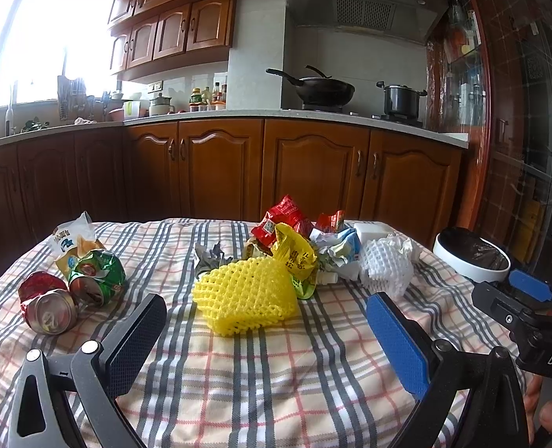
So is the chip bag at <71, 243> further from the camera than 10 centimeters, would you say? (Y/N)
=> Y.
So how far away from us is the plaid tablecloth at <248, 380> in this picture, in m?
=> Maybe 0.195 meters.
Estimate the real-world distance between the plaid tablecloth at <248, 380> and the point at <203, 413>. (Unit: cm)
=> 5.6 centimeters
